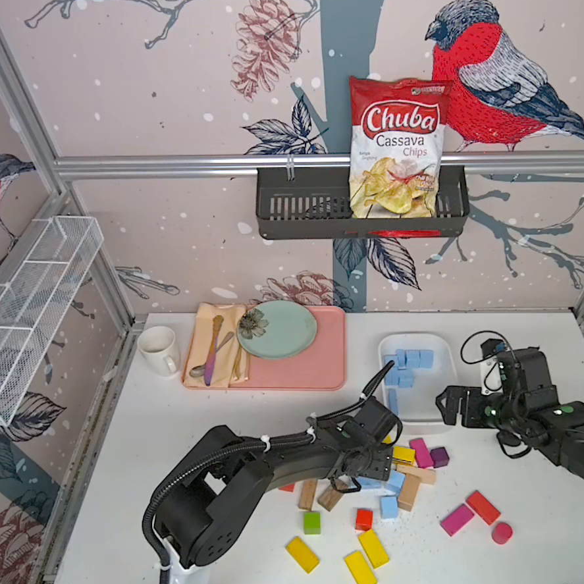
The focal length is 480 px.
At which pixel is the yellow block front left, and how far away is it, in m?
(309, 562), 0.837 m
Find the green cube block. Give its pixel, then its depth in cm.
(312, 521), 87.9 cm
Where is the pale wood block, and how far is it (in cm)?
(425, 475), 93.6 cm
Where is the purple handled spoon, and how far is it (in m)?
(209, 370), 1.106 m
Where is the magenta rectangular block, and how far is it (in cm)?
(455, 521), 88.5 cm
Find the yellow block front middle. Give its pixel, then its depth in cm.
(363, 575), 82.6 cm
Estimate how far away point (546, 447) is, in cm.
61.5
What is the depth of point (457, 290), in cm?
121.5
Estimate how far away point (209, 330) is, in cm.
118.7
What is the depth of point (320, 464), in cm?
64.9
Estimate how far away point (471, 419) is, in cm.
77.0
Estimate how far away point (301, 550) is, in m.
0.852
